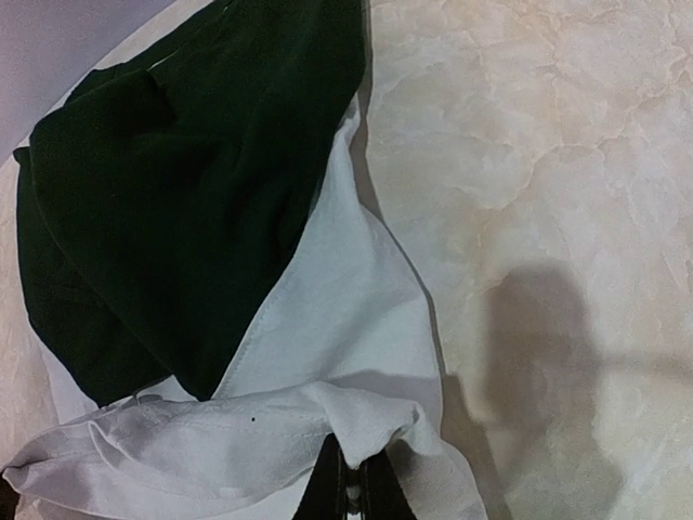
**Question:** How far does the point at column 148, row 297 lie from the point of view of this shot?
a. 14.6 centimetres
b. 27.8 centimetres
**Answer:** a.

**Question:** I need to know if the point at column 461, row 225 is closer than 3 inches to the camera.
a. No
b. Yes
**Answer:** a.

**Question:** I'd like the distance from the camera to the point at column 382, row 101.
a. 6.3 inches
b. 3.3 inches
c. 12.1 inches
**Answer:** a.

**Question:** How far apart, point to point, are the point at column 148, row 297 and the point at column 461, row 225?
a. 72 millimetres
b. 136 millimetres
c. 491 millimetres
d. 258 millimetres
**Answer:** b.

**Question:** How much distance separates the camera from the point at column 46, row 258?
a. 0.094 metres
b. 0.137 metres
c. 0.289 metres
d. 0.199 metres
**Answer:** d.

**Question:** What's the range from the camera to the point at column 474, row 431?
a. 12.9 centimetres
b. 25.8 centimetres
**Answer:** a.

